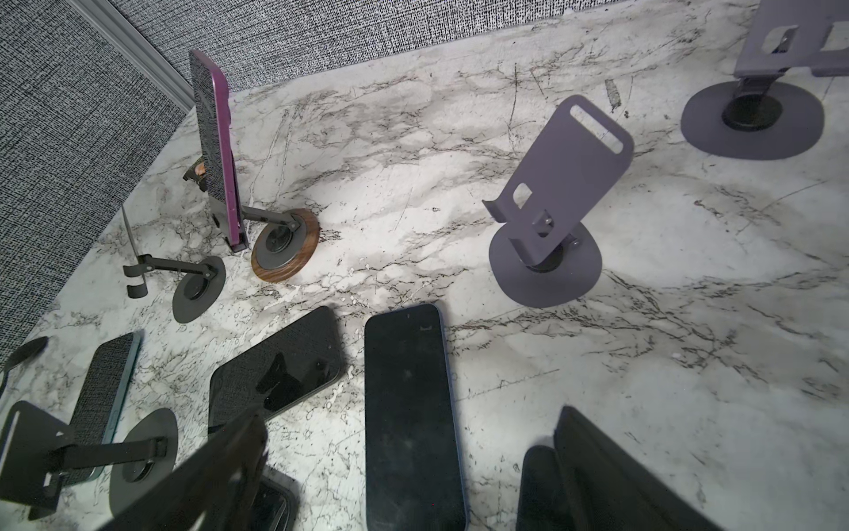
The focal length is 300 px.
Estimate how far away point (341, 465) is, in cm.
23.4
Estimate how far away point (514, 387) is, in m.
0.217
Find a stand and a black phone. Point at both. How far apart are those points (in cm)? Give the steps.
Stand: pixel (544, 249), depth ≈ 19.1 cm
Black phone: pixel (414, 474), depth ≈ 20.7 cm
Difference in the image plane ≈ 16.8 cm
Depth difference = 20.7 − 19.1 = 1.6 cm
Distance = √(difference in the image plane² + depth difference²) = √(16.8² + 1.6²) = 16.9 cm
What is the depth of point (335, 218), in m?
0.368
